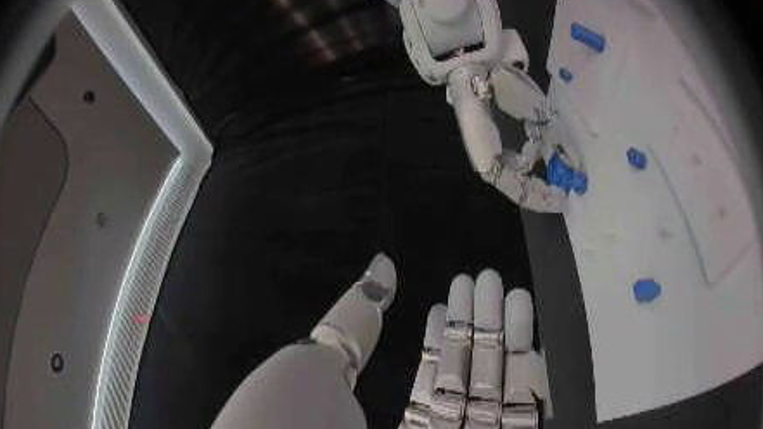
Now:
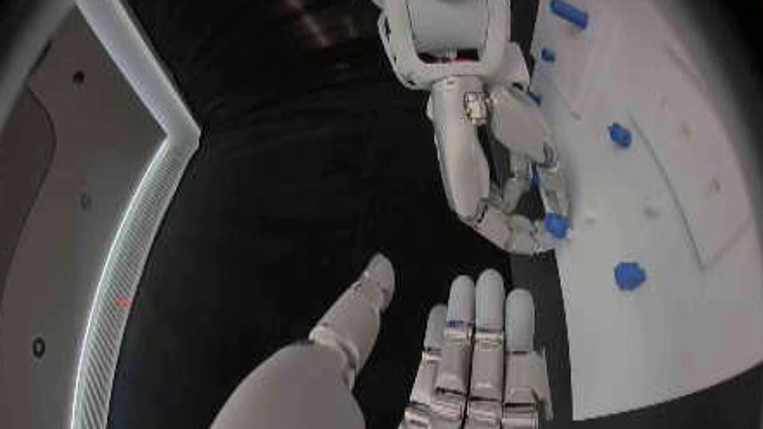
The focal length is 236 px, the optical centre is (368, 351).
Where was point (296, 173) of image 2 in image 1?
[310, 187]
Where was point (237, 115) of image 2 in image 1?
[248, 131]
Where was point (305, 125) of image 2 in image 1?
[316, 138]
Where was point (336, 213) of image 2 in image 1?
[352, 225]
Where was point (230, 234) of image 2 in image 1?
[247, 249]
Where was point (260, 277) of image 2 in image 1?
[279, 291]
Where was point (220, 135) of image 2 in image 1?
[233, 152]
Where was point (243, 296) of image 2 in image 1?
[262, 310]
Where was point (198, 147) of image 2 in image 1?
[211, 165]
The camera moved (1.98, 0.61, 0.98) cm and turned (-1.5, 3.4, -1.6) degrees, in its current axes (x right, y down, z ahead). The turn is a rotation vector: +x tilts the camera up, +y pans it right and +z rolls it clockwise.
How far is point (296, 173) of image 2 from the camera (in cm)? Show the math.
In image 1: (310, 187)
Lens distortion: too large to triangulate
Estimated depth ≈ 85.8 cm
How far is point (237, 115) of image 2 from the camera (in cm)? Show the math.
In image 1: (248, 131)
Lens distortion: too large to triangulate
Estimated depth ≈ 111.9 cm
